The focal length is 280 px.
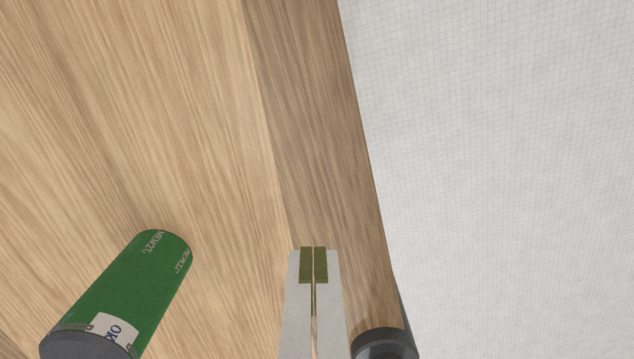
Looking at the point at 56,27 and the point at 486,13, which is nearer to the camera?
the point at 56,27

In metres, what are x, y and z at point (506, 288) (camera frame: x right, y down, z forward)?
(1.054, 0.605, 1.575)

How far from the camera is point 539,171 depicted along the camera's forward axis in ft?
4.087

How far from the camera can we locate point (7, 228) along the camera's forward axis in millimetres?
301

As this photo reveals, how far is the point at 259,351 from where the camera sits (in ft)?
1.307

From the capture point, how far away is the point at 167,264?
0.886ft

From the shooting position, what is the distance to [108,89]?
0.772ft

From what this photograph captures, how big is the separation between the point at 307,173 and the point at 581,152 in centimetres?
147.3

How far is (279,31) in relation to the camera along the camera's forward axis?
216 mm

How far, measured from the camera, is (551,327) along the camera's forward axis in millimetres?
1726

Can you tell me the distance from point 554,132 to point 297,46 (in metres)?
1.370

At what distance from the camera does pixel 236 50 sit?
22.1cm

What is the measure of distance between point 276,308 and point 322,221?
145mm

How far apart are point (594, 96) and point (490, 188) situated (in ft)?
1.631

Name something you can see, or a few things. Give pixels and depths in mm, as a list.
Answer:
- can [122,301]: 222 mm

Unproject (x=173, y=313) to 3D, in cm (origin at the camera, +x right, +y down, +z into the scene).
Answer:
(-18.3, 17.2, 36.2)

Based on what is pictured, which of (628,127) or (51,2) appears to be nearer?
(51,2)

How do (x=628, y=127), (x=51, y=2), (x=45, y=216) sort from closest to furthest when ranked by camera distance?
(x=51, y=2), (x=45, y=216), (x=628, y=127)
